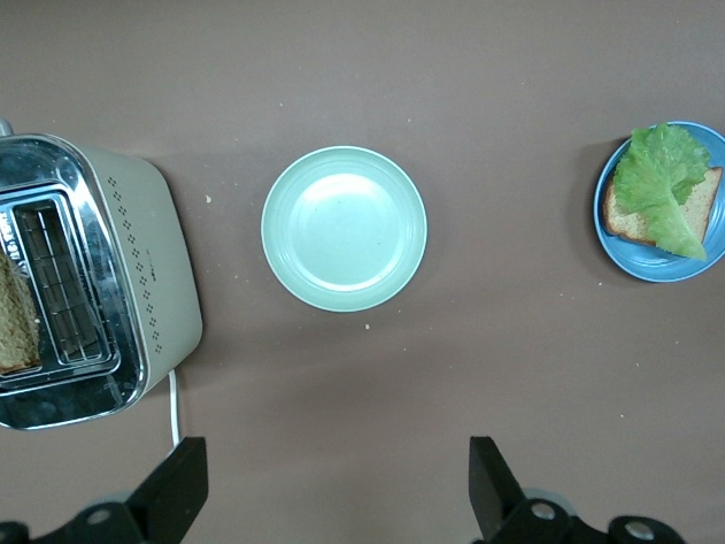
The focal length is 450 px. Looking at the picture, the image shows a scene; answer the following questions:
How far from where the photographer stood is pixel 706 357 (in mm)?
600

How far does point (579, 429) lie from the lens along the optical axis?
1.993ft

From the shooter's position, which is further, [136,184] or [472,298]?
[472,298]

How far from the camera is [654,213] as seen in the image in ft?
1.71

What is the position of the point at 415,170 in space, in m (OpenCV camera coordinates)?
(0.066, -0.125, 0.554)

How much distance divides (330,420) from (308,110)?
39.7 centimetres

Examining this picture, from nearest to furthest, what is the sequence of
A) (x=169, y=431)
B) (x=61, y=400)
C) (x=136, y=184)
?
(x=61, y=400) → (x=136, y=184) → (x=169, y=431)

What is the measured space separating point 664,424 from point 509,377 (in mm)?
238

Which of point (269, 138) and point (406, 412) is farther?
point (406, 412)

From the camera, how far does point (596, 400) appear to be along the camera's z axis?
23.72 inches

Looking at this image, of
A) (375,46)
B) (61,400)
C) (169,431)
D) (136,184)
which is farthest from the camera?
(169,431)

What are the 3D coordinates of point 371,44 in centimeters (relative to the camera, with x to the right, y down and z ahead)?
(1.1, -27.2, 53.2)

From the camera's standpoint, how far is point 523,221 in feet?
1.86

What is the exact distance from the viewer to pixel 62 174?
363 millimetres

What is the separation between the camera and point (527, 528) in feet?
0.32

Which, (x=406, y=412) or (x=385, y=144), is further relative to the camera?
(x=406, y=412)

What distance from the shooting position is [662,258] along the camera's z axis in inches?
22.32

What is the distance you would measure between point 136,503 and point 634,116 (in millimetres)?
649

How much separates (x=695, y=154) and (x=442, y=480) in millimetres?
523

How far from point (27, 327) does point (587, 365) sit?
63.6 centimetres

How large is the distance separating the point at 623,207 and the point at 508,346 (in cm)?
22.3

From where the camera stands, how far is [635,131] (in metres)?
0.54

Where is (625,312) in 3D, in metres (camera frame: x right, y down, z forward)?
(0.352, 0.054, 0.587)
